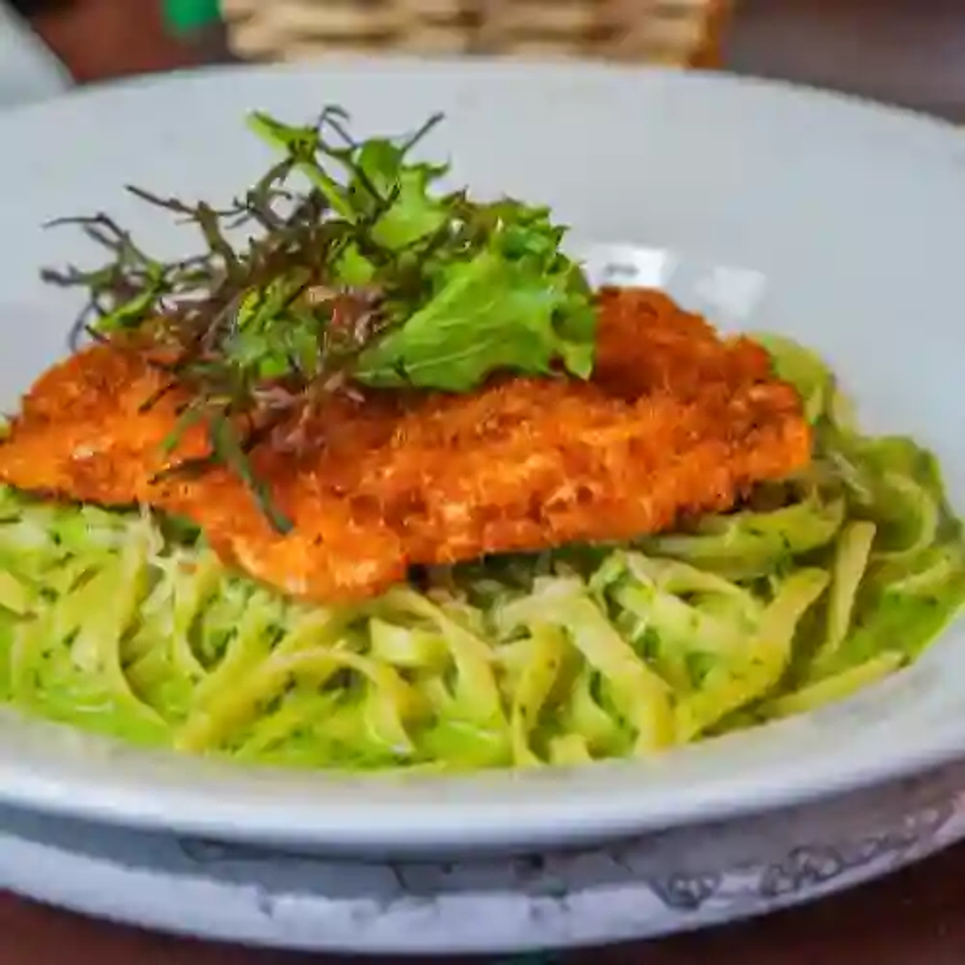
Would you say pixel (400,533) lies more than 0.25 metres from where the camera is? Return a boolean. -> True
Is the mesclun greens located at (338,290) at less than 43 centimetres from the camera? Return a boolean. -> False
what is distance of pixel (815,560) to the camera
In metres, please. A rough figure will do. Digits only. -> 0.58
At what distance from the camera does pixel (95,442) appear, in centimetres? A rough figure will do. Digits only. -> 56
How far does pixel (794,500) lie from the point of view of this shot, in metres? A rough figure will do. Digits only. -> 0.58
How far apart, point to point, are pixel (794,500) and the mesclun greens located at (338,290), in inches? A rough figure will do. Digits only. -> 4
